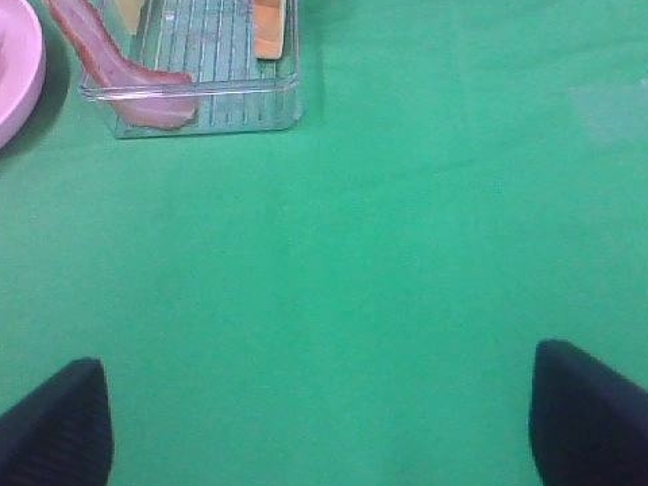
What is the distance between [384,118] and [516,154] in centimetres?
8.5

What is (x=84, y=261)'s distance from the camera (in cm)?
38.4

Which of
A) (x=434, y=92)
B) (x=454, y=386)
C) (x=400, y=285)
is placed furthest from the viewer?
(x=434, y=92)

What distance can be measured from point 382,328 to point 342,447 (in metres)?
0.07

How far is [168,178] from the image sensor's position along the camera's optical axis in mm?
414

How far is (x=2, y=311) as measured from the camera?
0.37m

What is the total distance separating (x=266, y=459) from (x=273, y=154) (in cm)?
18.6

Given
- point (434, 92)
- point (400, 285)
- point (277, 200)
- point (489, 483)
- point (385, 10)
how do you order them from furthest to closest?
point (385, 10) → point (434, 92) → point (277, 200) → point (400, 285) → point (489, 483)

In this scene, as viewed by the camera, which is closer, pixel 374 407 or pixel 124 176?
pixel 374 407

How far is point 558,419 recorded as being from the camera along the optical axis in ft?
0.36

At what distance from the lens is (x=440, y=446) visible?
32.5 cm

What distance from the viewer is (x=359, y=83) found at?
452 mm

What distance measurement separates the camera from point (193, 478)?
32.0 centimetres

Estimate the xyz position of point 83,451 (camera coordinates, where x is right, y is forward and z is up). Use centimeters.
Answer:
(-3.8, 10.6, -3.2)

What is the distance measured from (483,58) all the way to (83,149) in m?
0.27

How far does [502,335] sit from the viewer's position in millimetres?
353

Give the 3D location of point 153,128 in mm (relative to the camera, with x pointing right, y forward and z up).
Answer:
(-111, 434, 74)

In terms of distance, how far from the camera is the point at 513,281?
37.0 cm

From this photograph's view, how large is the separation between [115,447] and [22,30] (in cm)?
30.2

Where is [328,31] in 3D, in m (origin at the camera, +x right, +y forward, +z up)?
(0.003, 0.479, 0.151)

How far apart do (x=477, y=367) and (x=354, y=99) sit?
0.20 metres

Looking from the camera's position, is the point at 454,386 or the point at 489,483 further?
the point at 454,386

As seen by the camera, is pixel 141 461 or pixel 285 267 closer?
pixel 141 461
